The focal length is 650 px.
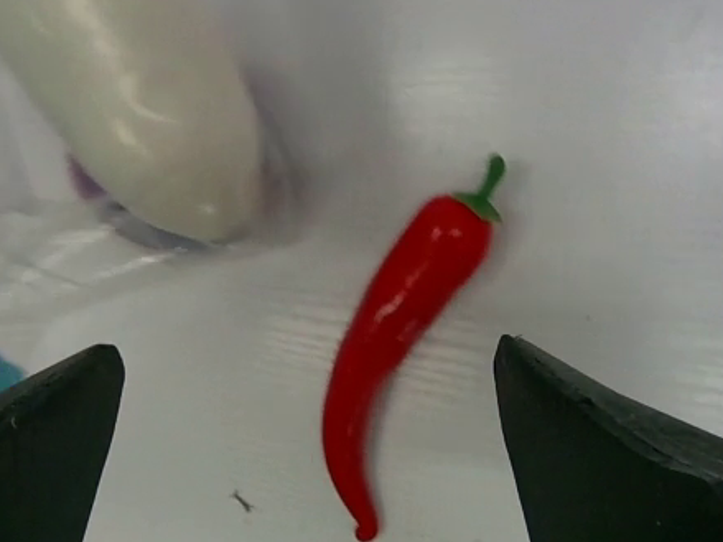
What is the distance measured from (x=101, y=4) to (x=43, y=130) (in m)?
0.184

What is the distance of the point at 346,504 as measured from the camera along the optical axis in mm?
284

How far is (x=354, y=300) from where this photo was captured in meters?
0.279

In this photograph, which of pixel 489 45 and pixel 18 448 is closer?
pixel 18 448

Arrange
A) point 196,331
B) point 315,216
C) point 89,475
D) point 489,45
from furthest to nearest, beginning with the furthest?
point 196,331 → point 315,216 → point 489,45 → point 89,475

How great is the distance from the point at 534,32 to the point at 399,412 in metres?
0.161

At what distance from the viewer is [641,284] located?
24.2cm

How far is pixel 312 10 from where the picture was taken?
264 millimetres

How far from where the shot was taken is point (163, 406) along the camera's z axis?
322 mm

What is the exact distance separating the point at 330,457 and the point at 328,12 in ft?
0.603

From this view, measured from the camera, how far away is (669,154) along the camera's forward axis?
23.2 centimetres

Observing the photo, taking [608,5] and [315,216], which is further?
[315,216]

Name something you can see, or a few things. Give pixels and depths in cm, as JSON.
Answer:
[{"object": "chili", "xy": [399, 312], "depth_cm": 24.6}]

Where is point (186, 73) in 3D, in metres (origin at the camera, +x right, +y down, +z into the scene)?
(-0.046, -0.052, 0.168)

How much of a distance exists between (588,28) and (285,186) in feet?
0.434

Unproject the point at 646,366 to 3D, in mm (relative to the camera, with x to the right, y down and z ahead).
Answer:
(106, 35, 246)

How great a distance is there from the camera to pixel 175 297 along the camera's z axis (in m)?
0.309

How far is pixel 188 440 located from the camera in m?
0.320
